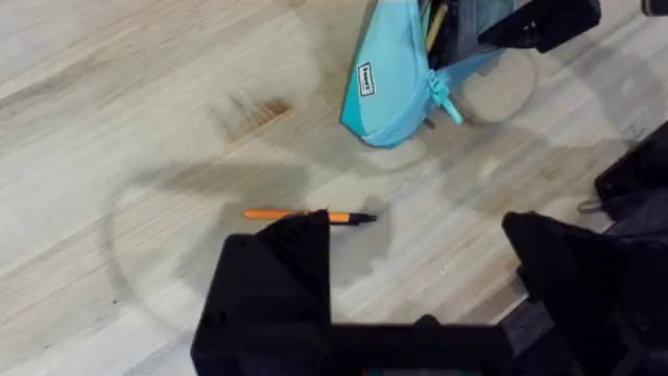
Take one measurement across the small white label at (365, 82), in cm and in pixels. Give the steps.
True size ≈ 3.4 cm
Edges: (363, 65), (368, 95)
Size in the image = √((368 - 363)² + (95 - 65)²) = 30 px
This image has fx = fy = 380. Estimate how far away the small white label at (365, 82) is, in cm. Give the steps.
Depth = focal length · true size / size in the image = 380 · 3.4 / 30 = 43.1 cm
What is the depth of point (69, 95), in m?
0.361
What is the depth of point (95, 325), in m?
0.364
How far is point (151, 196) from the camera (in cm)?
37.9
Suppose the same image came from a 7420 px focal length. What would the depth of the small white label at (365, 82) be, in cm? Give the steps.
Depth = focal length · true size / size in the image = 7420 · 3.4 / 30 = 840.9 cm
